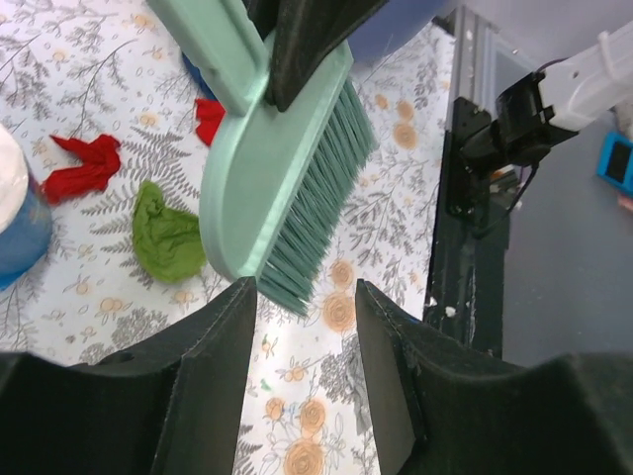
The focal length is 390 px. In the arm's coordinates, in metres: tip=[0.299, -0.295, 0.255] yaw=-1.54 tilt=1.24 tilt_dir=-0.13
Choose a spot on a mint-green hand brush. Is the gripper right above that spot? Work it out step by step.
Mint-green hand brush: pixel (282, 168)
Spot straight below the gripper: (273, 302)
Error right in the image ≈ -0.012 m (measured parallel to the ground, though from here the point appears right of the landing spot)
Error up in the image ≈ 0.048 m
Image right, in the arm's axes = (cos(yaw), sin(yaw)) = (cos(-1.54), sin(-1.54)) = (0.031, -1.000)
Image up, in the arm's axes = (-sin(yaw), cos(yaw)) = (1.000, 0.031)
Move = error right × image right + error up × image up = -0.012 × (0.031, -1.000) + 0.048 × (1.000, 0.031) = (0.048, 0.013) m
Goal = tip + move = (0.299, -0.295) + (0.048, 0.013) = (0.347, -0.282) m
Distance to move = √(0.048² + 0.013²) = 0.050 m
Lined up (within 0.02 m)? 0.050 ≥ 0.02, so no
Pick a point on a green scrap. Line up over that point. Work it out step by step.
Green scrap: pixel (165, 233)
Spot straight below the gripper: (273, 302)
Error right in the image ≈ -0.043 m
Error up in the image ≈ 0.086 m
Image right, in the arm's axes = (cos(yaw), sin(yaw)) = (cos(-1.54), sin(-1.54)) = (0.031, -1.000)
Image up, in the arm's axes = (-sin(yaw), cos(yaw)) = (1.000, 0.031)
Move = error right × image right + error up × image up = -0.043 × (0.031, -1.000) + 0.086 × (1.000, 0.031) = (0.085, 0.046) m
Goal = tip + move = (0.299, -0.295) + (0.085, 0.046) = (0.384, -0.249) m
Distance to move = √(0.085² + 0.046²) = 0.097 m
Lined up already (within 0.02 m)? 0.097 ≥ 0.02, so no
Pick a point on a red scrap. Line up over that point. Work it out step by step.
Red scrap: pixel (66, 183)
Spot straight below the gripper: (273, 302)
Error right in the image ≈ -0.127 m
Error up in the image ≈ 0.119 m
Image right, in the arm's axes = (cos(yaw), sin(yaw)) = (cos(-1.54), sin(-1.54)) = (0.031, -1.000)
Image up, in the arm's axes = (-sin(yaw), cos(yaw)) = (1.000, 0.031)
Move = error right × image right + error up × image up = -0.127 × (0.031, -1.000) + 0.119 × (1.000, 0.031) = (0.115, 0.131) m
Goal = tip + move = (0.299, -0.295) + (0.115, 0.131) = (0.414, -0.164) m
Distance to move = √(0.115² + 0.131²) = 0.174 m
Lined up already (within 0.02 m)? 0.174 ≥ 0.02, so no
